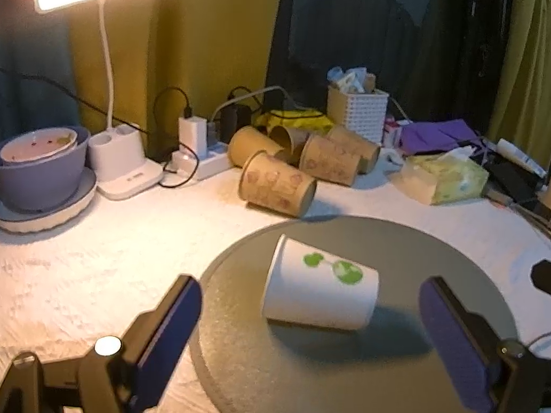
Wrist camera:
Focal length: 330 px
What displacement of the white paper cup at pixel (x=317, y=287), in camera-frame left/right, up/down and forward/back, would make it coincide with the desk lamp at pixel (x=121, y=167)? 28.4 centimetres to the left, 10.7 centimetres up, 20.9 centimetres forward
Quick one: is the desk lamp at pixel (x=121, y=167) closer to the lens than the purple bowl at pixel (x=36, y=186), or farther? farther
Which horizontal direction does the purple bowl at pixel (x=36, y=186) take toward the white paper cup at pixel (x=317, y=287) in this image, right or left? right
